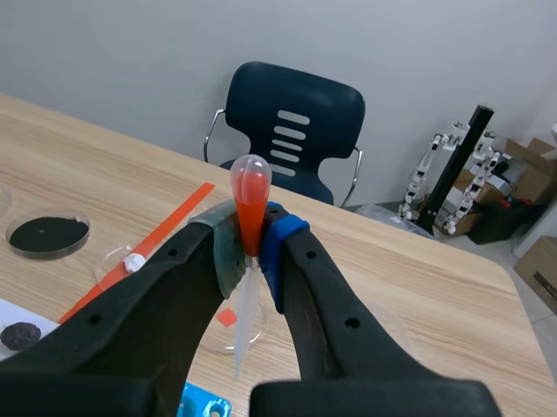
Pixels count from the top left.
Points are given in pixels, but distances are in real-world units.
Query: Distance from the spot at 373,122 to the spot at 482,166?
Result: Approximately 0.63 m
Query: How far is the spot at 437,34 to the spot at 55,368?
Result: Approximately 1.69 m
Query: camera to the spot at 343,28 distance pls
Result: Approximately 1.36 m
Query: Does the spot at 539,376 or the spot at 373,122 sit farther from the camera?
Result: The spot at 373,122
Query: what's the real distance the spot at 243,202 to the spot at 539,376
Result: Approximately 0.50 m
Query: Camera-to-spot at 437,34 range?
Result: Approximately 1.41 m
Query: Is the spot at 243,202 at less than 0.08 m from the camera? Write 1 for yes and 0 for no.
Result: 0
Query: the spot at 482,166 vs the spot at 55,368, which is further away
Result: The spot at 482,166
